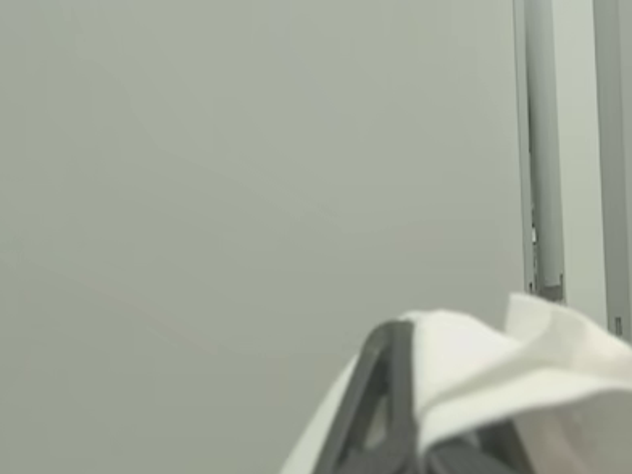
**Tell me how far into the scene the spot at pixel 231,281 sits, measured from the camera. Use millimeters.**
Looks like 662 millimeters.

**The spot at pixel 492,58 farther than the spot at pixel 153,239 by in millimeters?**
by 193 millimeters

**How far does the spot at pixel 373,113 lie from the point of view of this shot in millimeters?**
It's 718 millimeters away.

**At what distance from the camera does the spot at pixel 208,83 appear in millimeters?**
I'd estimate 629 millimeters.

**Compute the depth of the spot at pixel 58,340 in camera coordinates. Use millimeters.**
595 millimeters or so.

